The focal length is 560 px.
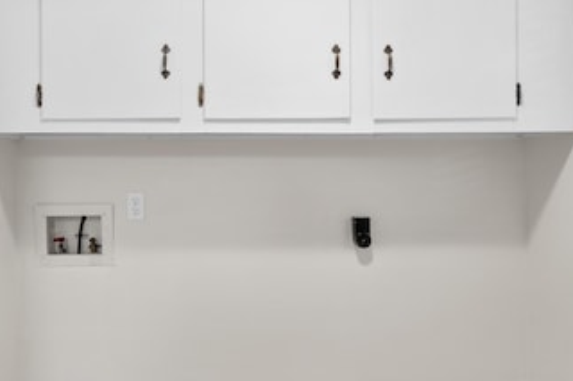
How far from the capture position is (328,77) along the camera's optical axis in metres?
2.03

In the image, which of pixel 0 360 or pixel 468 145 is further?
pixel 468 145

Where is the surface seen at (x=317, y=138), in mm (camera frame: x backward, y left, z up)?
(-2334, -121, 217)

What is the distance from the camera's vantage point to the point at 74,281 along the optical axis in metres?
2.25

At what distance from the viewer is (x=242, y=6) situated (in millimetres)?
1981

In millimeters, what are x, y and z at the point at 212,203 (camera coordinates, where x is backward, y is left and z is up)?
(-2309, 315, -50)

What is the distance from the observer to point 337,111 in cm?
203

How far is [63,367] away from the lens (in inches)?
88.7

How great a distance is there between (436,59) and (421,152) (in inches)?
18.2

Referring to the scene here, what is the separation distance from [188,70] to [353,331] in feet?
4.15

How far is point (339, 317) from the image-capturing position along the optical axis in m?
2.39

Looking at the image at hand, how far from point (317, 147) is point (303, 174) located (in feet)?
0.41

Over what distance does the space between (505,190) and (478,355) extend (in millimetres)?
694

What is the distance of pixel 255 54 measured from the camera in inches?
78.4

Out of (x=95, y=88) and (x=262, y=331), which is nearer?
(x=95, y=88)

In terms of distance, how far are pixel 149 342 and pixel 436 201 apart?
1.33 m

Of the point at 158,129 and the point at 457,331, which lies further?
the point at 457,331

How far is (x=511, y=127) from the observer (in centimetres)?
211

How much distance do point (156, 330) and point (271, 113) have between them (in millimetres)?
1026

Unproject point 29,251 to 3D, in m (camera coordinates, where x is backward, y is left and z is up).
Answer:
(-2.22, 1.07, -0.25)

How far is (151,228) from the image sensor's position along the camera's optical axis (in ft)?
7.49
